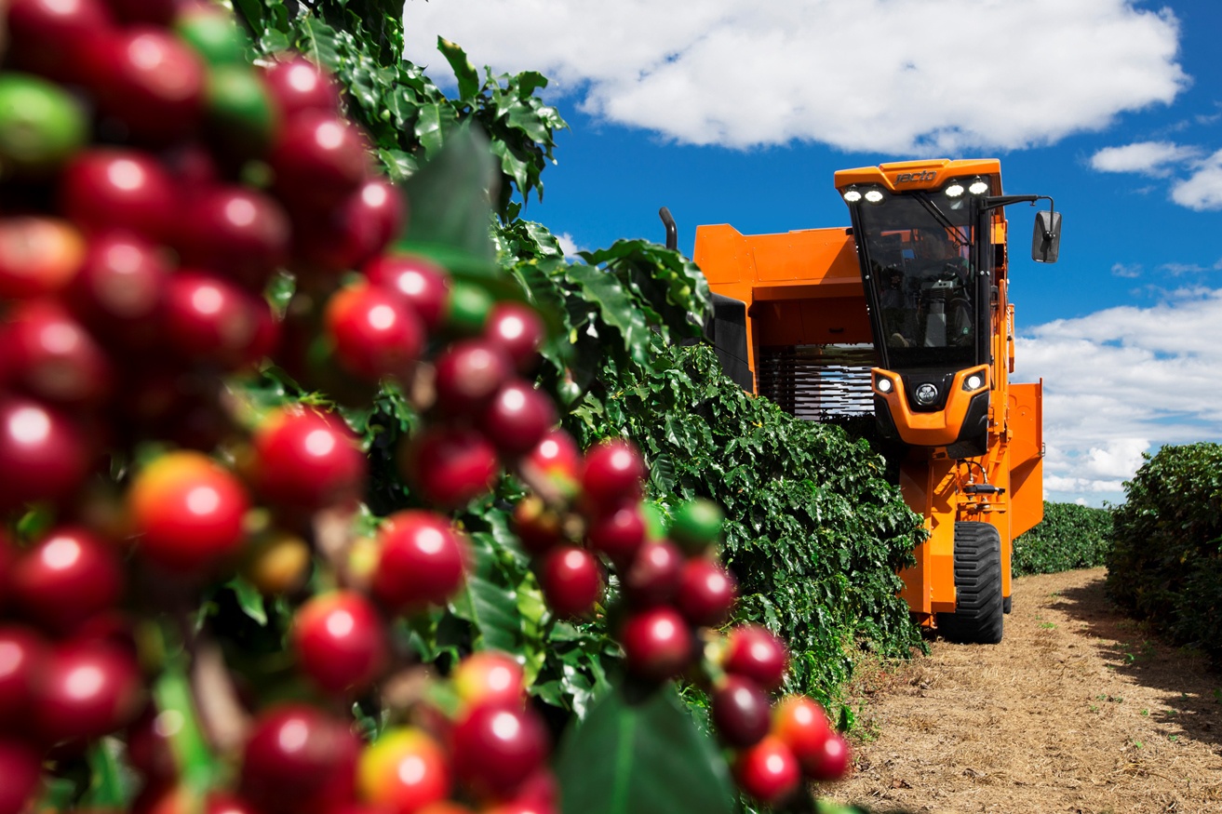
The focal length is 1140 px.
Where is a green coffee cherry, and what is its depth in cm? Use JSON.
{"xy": [241, 109], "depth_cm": 14.6}
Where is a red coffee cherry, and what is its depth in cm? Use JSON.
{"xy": [187, 511], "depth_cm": 14.4}
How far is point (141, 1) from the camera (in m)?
0.148
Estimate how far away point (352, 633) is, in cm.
14.5
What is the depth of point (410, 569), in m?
0.148
